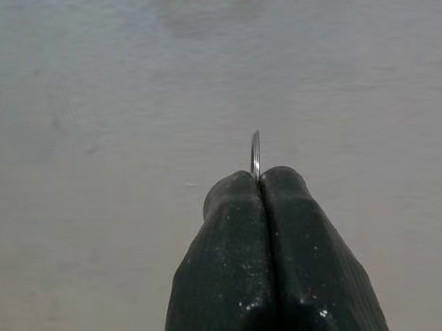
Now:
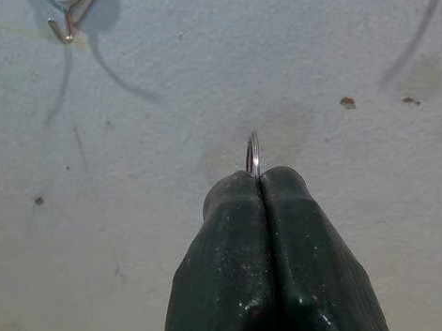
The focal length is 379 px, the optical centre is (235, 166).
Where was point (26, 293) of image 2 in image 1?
out of view
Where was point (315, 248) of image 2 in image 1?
on the gripper
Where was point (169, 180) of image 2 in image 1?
[141, 27]
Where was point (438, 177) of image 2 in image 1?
[434, 48]
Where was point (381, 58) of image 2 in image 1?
out of view
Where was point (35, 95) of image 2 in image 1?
out of view
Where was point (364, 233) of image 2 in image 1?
[344, 106]
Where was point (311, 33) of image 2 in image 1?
out of view
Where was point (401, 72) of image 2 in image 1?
out of view
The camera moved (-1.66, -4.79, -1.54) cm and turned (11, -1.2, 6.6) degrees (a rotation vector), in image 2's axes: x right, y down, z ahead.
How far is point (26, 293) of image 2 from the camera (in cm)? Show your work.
Same point in image 1: out of view, so can't triangulate
Depth ≈ 37.0 cm
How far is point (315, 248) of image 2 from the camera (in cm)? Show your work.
Same point in image 1: it moves with the camera, so can't triangulate
Depth ≈ 6.4 cm
